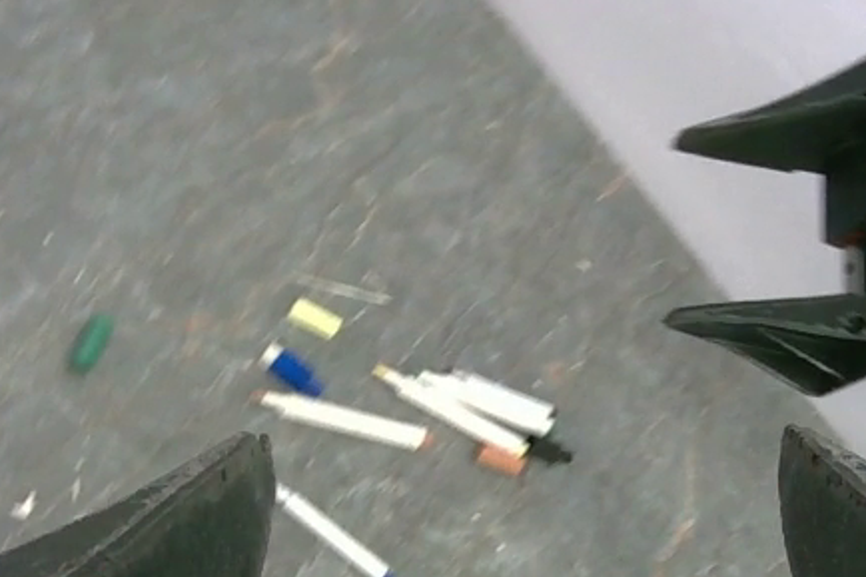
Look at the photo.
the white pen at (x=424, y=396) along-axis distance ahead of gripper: 9.5 inches
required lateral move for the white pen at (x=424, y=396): Left
